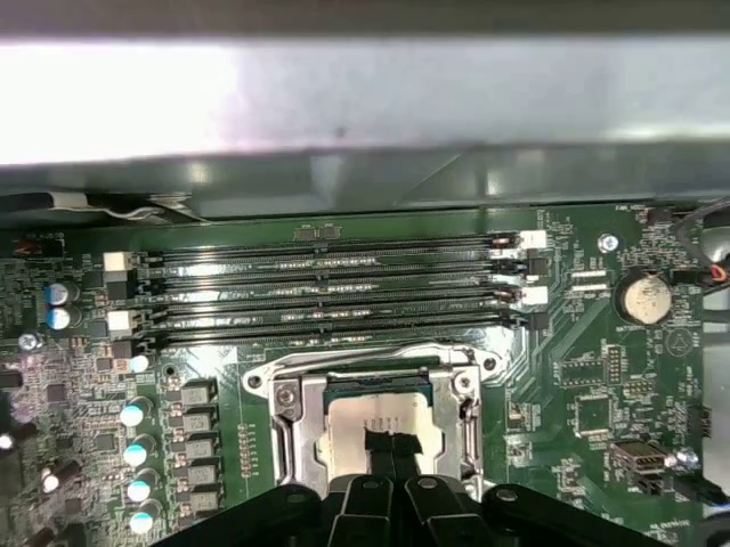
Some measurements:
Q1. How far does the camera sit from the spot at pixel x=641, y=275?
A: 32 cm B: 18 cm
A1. B

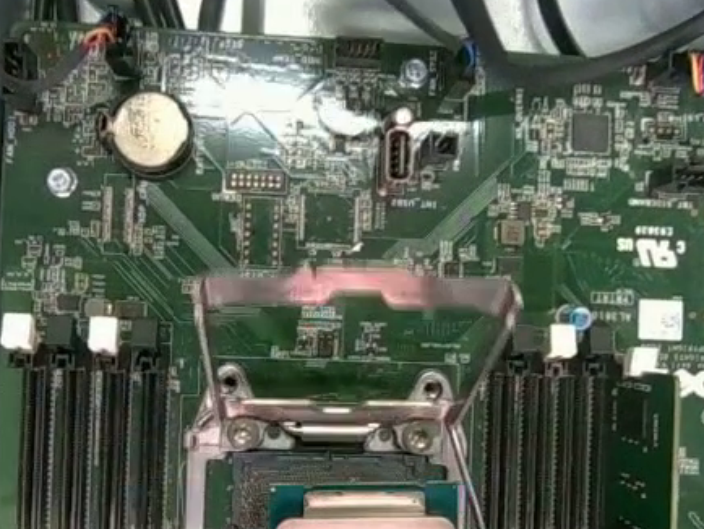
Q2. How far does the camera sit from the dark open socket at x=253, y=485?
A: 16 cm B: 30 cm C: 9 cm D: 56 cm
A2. A

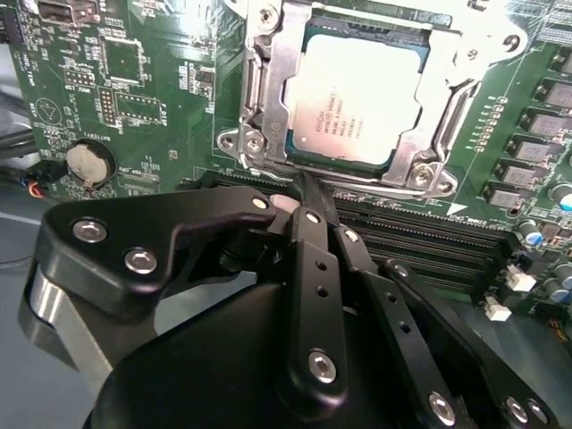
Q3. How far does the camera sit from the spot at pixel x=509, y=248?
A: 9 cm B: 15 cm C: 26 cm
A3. B

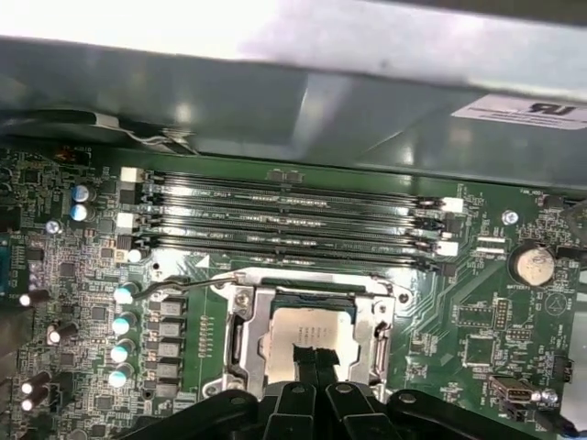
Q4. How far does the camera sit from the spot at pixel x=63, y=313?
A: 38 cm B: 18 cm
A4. B

